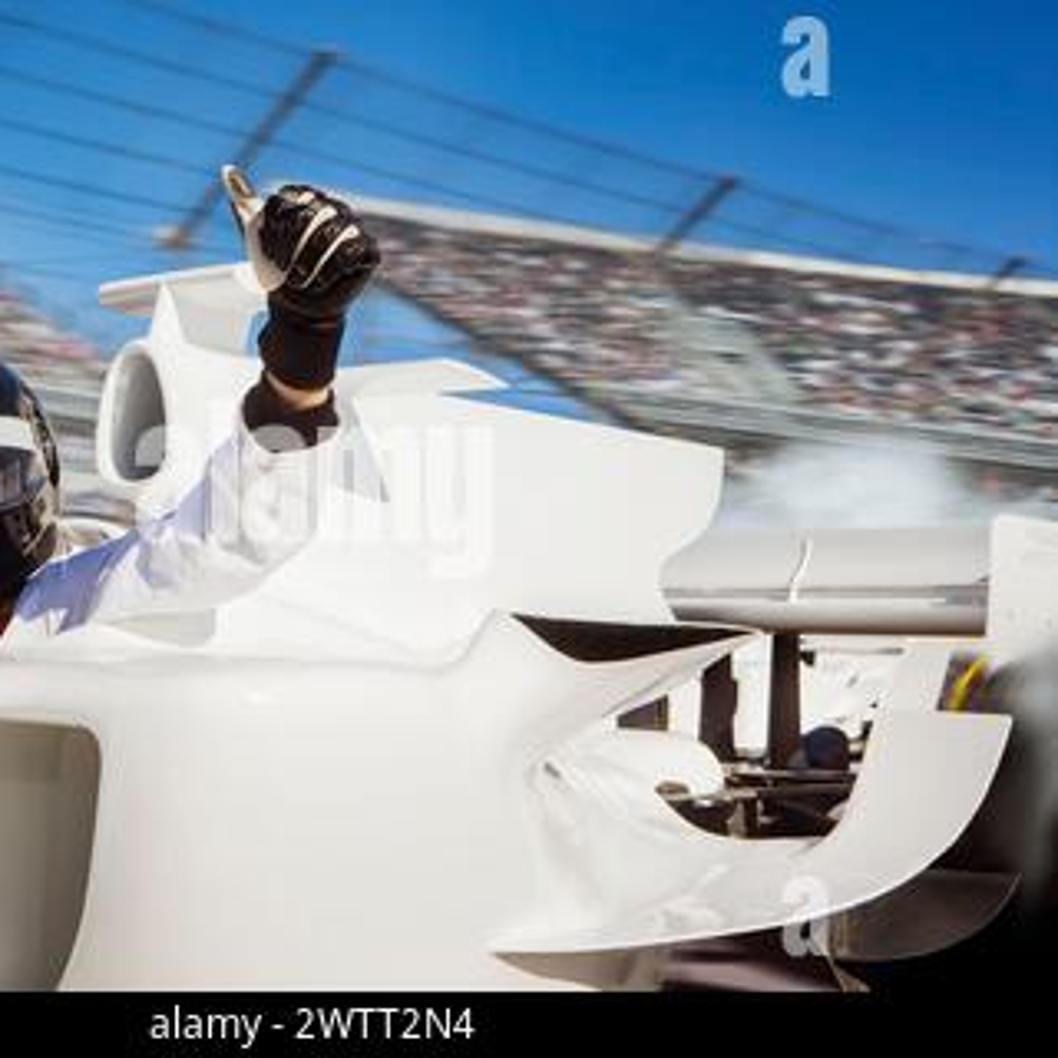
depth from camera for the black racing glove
2.57 m
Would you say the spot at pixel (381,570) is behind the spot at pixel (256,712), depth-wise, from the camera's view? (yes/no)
yes
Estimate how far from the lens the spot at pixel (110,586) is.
2.88 m
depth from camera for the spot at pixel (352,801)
2.46 m
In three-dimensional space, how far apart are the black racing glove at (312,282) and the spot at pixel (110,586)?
0.49 m
